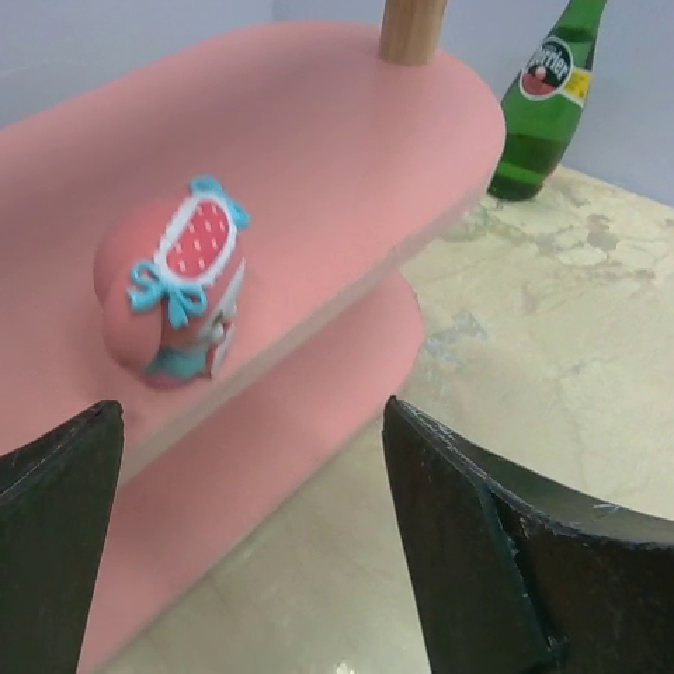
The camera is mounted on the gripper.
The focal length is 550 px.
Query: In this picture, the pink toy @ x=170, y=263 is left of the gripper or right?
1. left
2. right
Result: 1.
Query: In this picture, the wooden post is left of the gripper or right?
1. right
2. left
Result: 1.
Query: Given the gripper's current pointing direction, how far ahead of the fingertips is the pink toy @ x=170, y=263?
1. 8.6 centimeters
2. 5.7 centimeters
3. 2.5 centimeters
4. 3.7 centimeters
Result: 3.
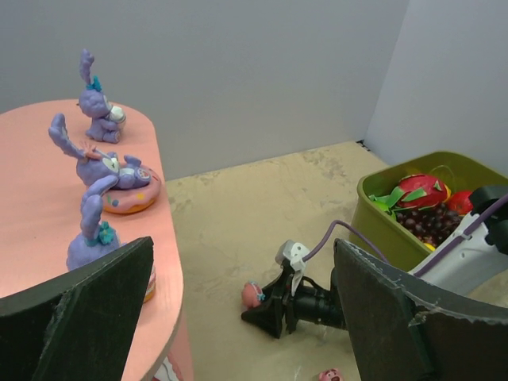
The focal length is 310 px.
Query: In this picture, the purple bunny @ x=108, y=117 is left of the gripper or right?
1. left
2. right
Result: 1.
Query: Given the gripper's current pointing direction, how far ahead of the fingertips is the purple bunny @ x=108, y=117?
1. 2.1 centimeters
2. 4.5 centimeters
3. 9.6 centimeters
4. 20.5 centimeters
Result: 4.
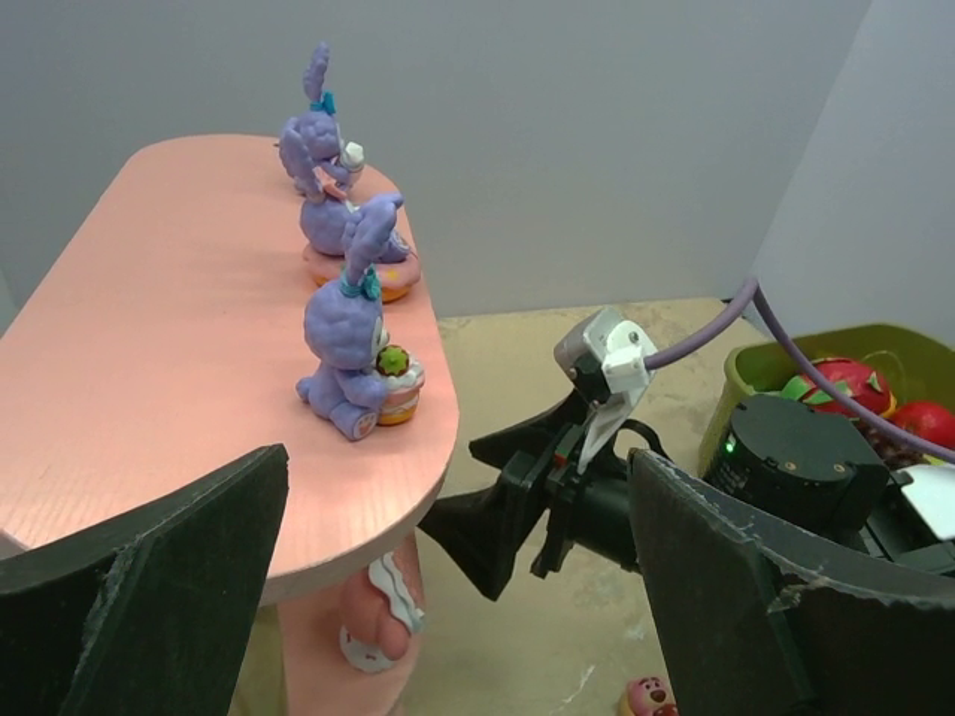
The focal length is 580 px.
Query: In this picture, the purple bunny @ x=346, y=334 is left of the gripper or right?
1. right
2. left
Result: 2.
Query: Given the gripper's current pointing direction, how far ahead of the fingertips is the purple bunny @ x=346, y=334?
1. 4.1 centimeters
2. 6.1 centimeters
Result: 2.
